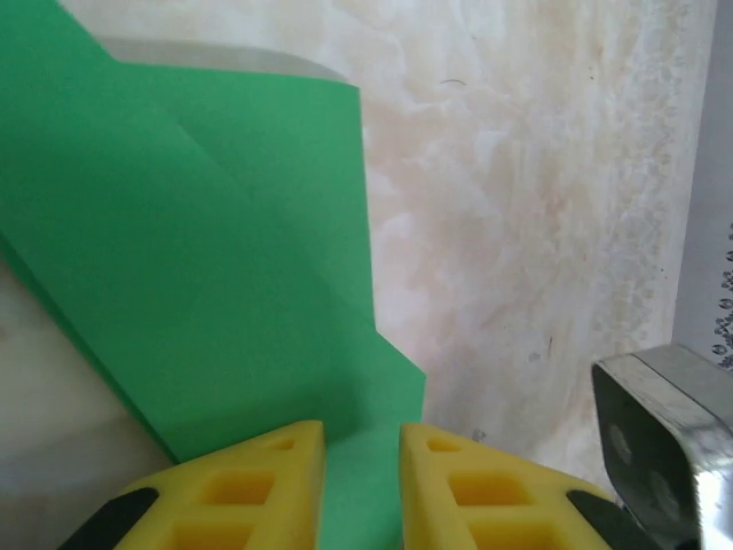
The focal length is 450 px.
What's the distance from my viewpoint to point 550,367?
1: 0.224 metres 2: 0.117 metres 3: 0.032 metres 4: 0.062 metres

1: 0.224 metres

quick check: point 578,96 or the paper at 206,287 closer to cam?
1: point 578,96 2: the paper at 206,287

2: the paper at 206,287

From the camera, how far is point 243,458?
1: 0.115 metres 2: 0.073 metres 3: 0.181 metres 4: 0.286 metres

2: 0.073 metres

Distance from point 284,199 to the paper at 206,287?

0.023 metres

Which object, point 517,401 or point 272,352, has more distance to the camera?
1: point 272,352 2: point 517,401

2: point 517,401

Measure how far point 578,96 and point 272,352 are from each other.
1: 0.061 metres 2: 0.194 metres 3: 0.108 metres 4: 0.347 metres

2: 0.194 metres

